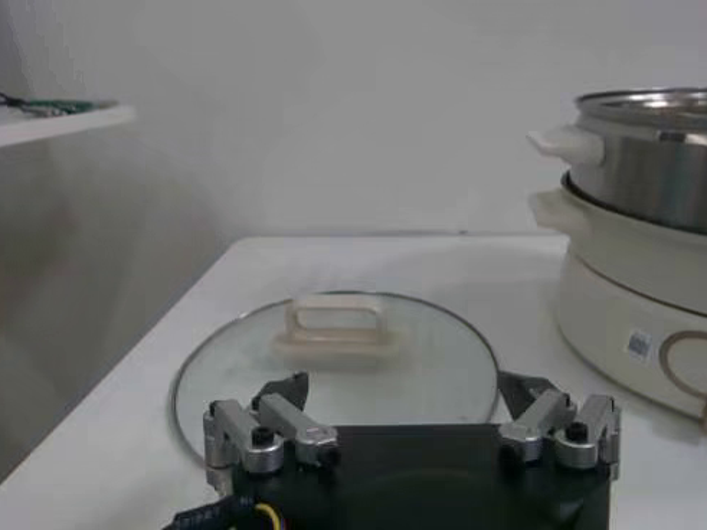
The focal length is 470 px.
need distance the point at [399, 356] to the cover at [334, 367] Around 6.1 centimetres.
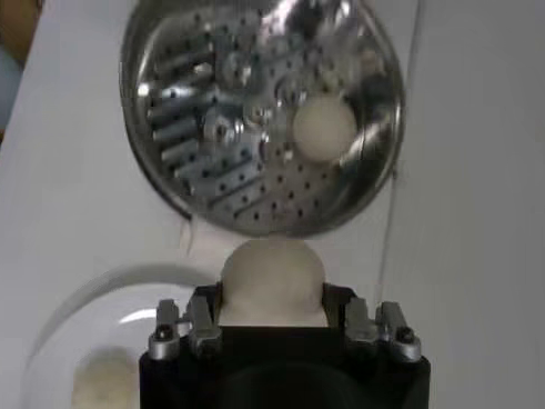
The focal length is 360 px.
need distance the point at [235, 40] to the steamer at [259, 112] Around 8.8 centimetres.
